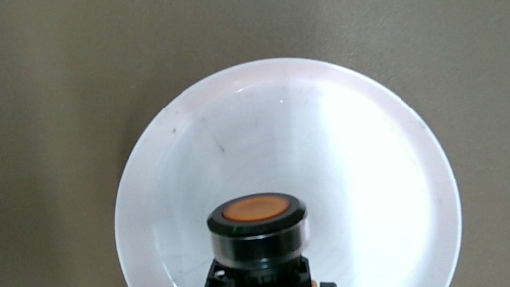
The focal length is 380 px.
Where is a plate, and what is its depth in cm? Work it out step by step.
Position in the image: (309, 129)
Endpoints: (120, 181), (460, 212)
Size in the image = √((460 - 120)² + (212 - 181)²) = 341 px
Physical size ≈ 18.3 cm
Distance from the camera = focal length × physical size / size in the image = 380 × 18.3 / 341 = 20.4 cm
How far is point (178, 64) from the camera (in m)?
0.208
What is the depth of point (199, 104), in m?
0.203
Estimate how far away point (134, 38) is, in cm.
20.6
